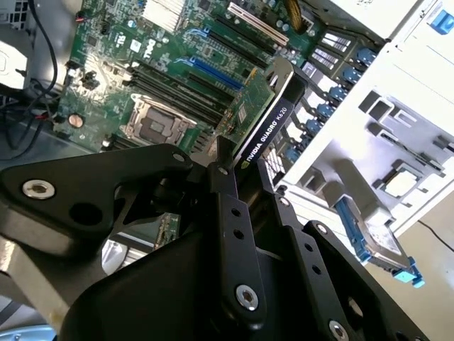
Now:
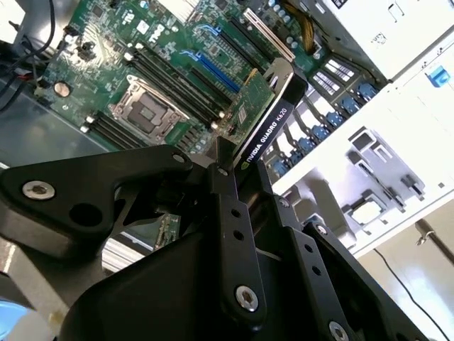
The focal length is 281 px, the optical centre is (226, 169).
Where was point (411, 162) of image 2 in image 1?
[440, 121]
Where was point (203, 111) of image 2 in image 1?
[209, 114]
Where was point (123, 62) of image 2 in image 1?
[124, 83]
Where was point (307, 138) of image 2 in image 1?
[314, 118]
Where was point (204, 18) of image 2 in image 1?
[191, 22]
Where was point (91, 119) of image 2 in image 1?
[107, 143]
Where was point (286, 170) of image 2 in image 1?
[299, 156]
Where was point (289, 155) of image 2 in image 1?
[300, 140]
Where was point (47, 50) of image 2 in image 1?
[55, 87]
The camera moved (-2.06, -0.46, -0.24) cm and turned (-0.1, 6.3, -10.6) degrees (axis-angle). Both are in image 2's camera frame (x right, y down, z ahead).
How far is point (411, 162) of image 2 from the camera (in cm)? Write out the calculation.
Match in image 1: (440, 121)
Lens distortion: small
With the camera's turn undone = (440, 121) rotated by (0.1, -6.3, 10.6) degrees = (400, 159)
Disparity in x = 400 - 411 = -11 px
Pixels from centre = 400 - 226 = 174 px
Depth = (focal length · move right - pixels from centre · move ahead) / disparity = (281 · (-2.06) - 174 · (-0.24)) / (-11) = (-578.86 - (-41.76)) / (-11) = -537.1 / (-11) = 48.8 cm
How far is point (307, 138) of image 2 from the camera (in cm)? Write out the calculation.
Match in image 1: (314, 118)
Lens distortion: small
With the camera's turn undone = (314, 118) rotated by (0.1, -6.3, 10.6) degrees = (289, 133)
Disparity in x = 289 - 307 = -18 px
Pixels from centre = 289 - 226 = 63 px
Depth = (focal length · move right - pixels from centre · move ahead) / disparity = (281 · (-2.06) - 63 · (-0.24)) / (-18) = (-578.86 - (-15.12)) / (-18) = -563.74 / (-18) = 31.3 cm
